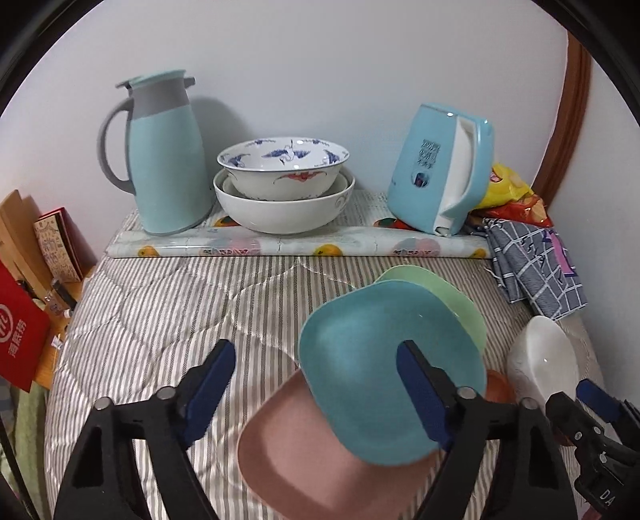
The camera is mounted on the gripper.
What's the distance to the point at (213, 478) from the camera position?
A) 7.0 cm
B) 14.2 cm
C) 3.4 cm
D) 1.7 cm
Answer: B)
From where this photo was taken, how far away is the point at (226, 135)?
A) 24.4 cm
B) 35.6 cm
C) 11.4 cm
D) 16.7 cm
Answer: B)
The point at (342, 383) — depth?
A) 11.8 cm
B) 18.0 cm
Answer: B)
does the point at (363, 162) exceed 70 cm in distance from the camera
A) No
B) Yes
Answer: A)
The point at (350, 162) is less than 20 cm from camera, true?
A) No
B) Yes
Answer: A)
